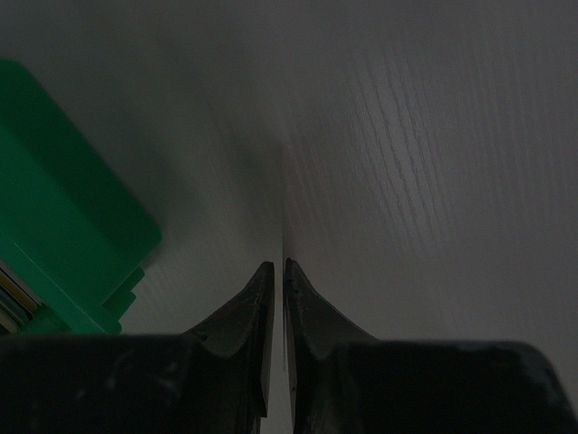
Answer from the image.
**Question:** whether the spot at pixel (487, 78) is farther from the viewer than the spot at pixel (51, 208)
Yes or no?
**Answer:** Yes

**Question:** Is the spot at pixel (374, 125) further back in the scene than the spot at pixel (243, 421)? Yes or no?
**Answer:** Yes

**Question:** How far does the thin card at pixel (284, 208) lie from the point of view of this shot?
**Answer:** 0.18 meters

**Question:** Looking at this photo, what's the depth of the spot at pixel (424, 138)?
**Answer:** 0.16 meters

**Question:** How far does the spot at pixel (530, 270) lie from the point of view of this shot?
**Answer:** 0.18 meters

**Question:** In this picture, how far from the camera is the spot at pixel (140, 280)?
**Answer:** 0.19 meters

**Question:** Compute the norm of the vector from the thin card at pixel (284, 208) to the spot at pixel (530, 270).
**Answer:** 0.13 meters

